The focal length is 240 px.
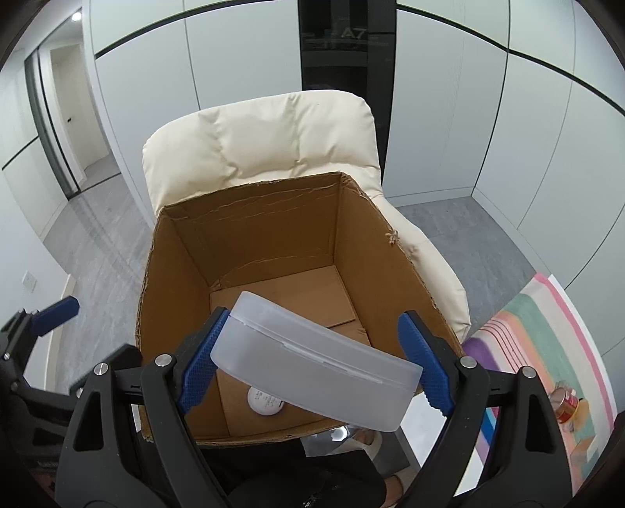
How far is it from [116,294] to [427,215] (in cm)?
172.4

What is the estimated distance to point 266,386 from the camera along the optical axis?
81 mm

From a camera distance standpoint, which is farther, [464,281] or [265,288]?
[464,281]

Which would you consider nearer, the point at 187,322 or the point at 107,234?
the point at 187,322

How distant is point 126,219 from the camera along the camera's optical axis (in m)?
1.34

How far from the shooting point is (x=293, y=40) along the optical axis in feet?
1.89

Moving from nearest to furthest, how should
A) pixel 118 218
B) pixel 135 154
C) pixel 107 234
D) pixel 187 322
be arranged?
1. pixel 187 322
2. pixel 135 154
3. pixel 107 234
4. pixel 118 218

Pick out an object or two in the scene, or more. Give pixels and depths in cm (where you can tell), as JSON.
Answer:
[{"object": "box", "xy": [250, 231], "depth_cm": 37.4}, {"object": "translucent plastic container", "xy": [316, 367], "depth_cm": 8.5}, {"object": "striped rug", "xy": [547, 336]}, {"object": "small red tin", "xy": [565, 403]}, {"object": "armchair", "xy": [274, 141], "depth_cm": 46.0}]

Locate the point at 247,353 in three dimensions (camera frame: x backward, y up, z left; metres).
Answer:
(-0.086, -0.042, 0.026)

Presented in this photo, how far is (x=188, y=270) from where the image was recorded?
34.3 centimetres

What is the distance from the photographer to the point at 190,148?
0.40m

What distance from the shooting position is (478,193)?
1.26 m

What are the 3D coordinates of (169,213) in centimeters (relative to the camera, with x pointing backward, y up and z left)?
(-29.3, 4.6, 20.2)

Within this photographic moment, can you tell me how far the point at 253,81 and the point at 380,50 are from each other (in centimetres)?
47.8

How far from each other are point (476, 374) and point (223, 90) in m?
0.90

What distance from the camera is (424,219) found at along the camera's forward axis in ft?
3.90

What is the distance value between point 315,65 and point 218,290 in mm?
769

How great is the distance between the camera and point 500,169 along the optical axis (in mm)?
1031
